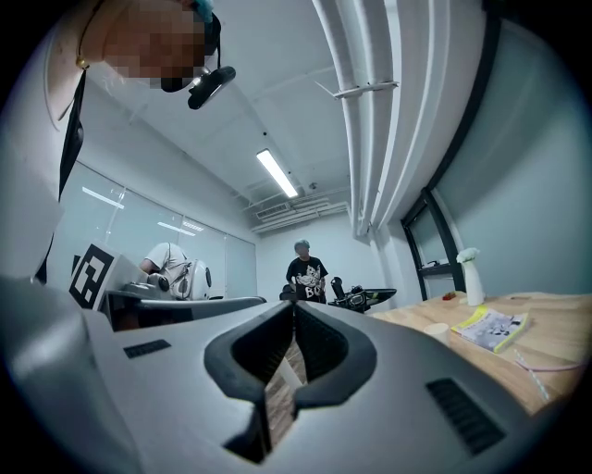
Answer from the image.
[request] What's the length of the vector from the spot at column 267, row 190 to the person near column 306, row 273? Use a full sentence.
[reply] Measured point to point, the spot at column 267, row 190 and the person near column 306, row 273 are 7.7 ft apart.
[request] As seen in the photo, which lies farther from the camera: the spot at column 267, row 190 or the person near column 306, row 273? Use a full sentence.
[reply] Of the spot at column 267, row 190 and the person near column 306, row 273, the more remote from the camera is the spot at column 267, row 190.
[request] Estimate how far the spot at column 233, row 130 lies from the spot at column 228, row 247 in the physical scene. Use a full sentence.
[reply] Going straight from the spot at column 228, row 247 to the spot at column 233, row 130 covers 7.6 ft.
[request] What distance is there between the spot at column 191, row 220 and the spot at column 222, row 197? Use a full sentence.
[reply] The spot at column 191, row 220 and the spot at column 222, row 197 are 3.4 ft apart.
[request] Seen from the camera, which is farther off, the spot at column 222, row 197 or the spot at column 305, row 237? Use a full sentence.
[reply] Comparing the spot at column 222, row 197 with the spot at column 305, row 237, the object at greater depth is the spot at column 305, row 237.
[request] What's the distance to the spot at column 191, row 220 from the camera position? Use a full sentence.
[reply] The picture puts the spot at column 191, row 220 at a depth of 7.3 ft.
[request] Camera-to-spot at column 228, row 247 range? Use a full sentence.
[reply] The spot at column 228, row 247 sits 9.7 ft from the camera.
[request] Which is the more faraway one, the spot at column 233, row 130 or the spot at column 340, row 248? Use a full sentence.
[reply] Of the spot at column 233, row 130 and the spot at column 340, row 248, the camera is farther from the spot at column 340, row 248.
